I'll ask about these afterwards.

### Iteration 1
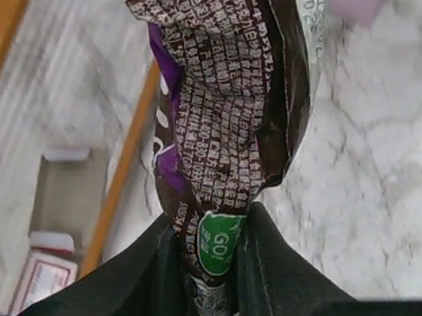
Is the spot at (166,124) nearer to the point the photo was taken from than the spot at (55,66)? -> Yep.
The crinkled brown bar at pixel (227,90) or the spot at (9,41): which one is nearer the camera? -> The crinkled brown bar at pixel (227,90).
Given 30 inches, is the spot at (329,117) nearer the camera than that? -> Yep.
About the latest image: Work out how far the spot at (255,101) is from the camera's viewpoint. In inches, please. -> 3.7 inches.

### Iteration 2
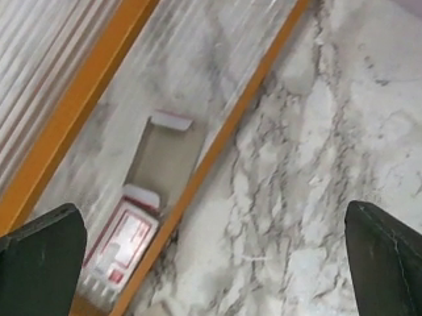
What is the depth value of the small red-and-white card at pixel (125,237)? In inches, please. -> 17.1 inches.
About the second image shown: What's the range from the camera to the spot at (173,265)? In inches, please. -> 17.4 inches.
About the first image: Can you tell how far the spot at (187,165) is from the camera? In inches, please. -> 4.1 inches.
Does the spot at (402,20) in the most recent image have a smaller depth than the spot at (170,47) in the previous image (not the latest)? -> Nope.
